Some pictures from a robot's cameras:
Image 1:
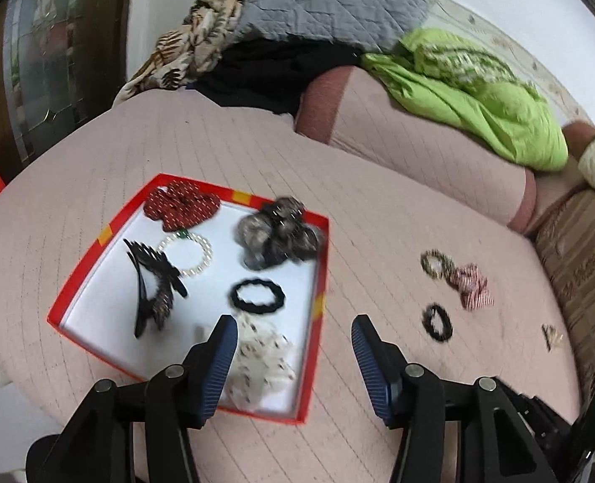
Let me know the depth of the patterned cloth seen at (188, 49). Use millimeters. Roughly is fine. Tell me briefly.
About 569 mm.
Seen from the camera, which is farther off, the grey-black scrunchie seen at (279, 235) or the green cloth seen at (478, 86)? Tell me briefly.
My answer is the green cloth.
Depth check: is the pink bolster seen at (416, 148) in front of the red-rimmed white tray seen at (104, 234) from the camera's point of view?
nope
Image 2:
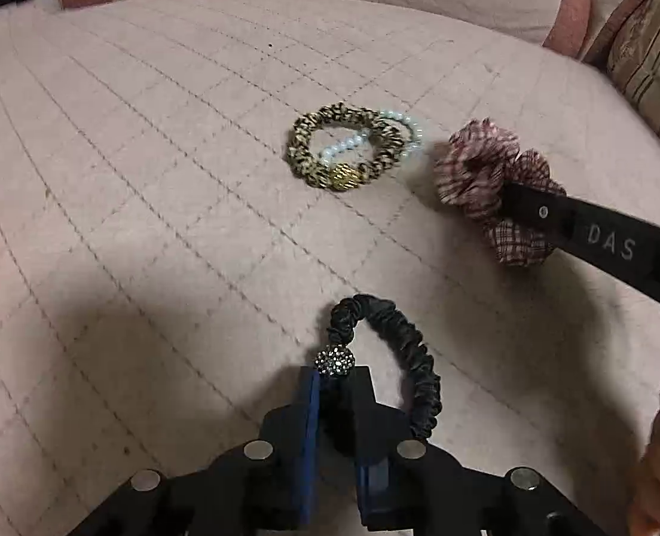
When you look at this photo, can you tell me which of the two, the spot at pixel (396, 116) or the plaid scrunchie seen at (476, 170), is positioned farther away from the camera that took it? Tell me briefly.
The spot at pixel (396, 116) is the more distant one.
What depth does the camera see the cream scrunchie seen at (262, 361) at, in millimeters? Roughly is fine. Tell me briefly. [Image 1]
199 mm or so.
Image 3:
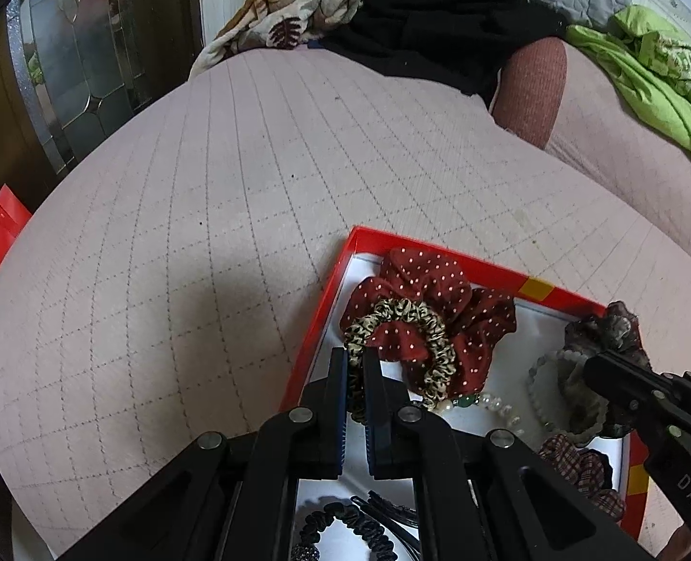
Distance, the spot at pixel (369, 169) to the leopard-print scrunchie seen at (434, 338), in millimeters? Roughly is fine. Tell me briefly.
Roughly 186 mm in a straight line.
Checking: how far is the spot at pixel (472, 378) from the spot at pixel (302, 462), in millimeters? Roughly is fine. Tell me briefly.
approx 101 mm
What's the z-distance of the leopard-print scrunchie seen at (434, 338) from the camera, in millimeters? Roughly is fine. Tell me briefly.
136 mm from the camera.
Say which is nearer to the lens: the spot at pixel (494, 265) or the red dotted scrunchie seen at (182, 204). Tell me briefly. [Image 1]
The red dotted scrunchie seen at (182, 204) is closest.
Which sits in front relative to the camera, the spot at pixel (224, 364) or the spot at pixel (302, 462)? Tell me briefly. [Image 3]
The spot at pixel (302, 462) is the nearer one.
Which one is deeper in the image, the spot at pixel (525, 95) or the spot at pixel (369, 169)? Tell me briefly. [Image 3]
My answer is the spot at pixel (525, 95).
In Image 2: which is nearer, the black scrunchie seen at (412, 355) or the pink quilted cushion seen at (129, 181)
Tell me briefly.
The black scrunchie is nearer.
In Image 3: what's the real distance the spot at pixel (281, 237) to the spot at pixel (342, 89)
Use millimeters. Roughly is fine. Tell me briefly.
roughly 281 mm
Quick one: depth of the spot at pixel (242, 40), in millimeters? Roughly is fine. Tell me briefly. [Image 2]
238 mm or so.
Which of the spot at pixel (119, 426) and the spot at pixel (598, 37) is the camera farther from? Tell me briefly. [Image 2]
The spot at pixel (598, 37) is more distant.
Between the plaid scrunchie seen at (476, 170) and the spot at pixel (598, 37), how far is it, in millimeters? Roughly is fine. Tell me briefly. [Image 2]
~588 mm
